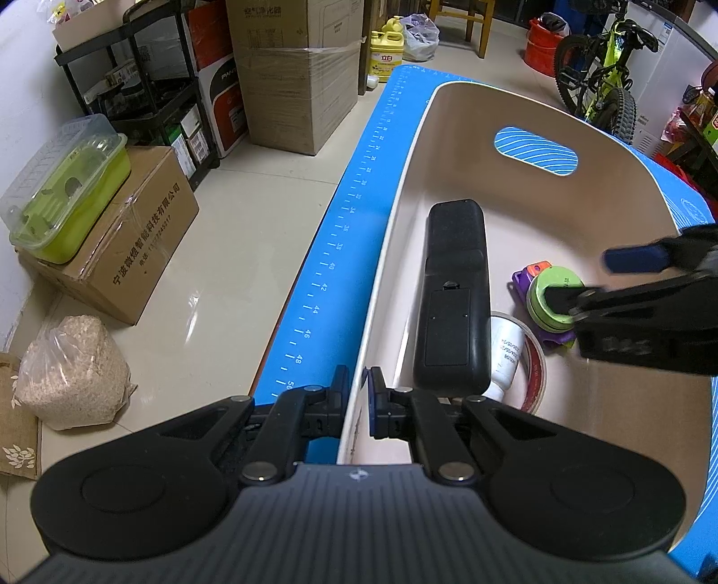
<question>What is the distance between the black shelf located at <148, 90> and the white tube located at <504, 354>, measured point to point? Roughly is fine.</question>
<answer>922mm.</answer>
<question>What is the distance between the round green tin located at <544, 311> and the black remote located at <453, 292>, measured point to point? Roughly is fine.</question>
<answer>71mm.</answer>
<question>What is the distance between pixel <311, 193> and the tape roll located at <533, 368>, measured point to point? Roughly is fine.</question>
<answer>830mm.</answer>
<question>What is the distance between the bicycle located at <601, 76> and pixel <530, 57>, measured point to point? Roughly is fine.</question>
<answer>1257mm.</answer>
